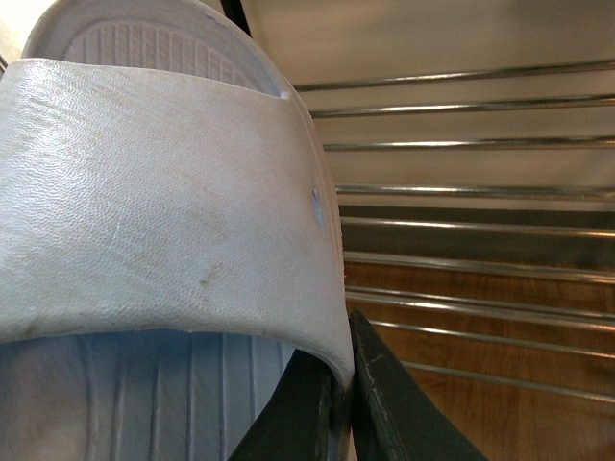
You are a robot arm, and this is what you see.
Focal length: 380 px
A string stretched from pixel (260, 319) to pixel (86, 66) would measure 6.2 centimeters.
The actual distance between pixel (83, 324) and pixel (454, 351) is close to 58.9 centimeters.
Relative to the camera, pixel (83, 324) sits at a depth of 5.5 centimeters.
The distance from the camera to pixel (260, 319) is 6.4 centimeters.
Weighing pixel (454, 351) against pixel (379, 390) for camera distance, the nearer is pixel (379, 390).
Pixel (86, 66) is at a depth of 7.7 centimeters.
